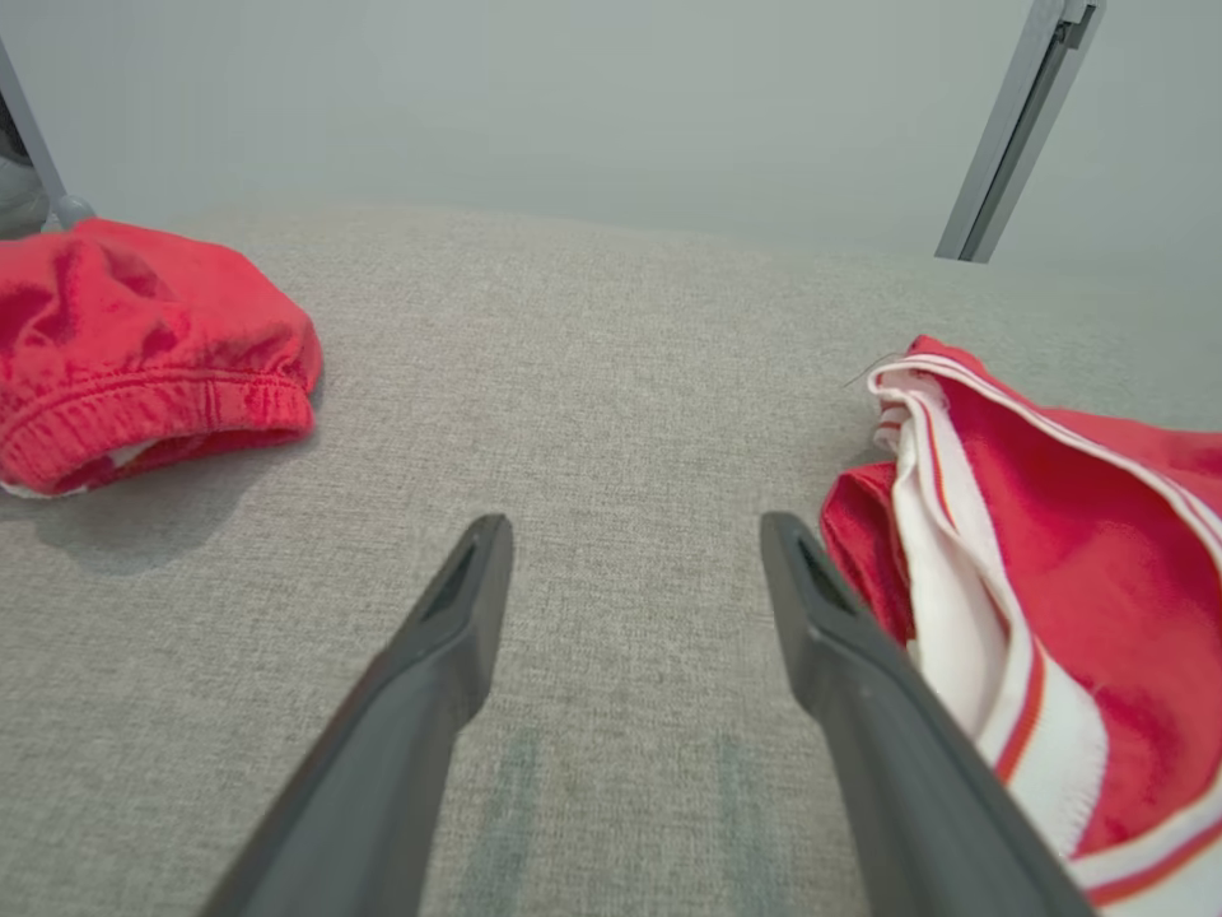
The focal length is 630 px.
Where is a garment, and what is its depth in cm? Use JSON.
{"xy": [88, 354], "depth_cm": 14.5}
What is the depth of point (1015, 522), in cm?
16.2
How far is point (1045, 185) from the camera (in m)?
0.638
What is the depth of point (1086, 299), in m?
0.354
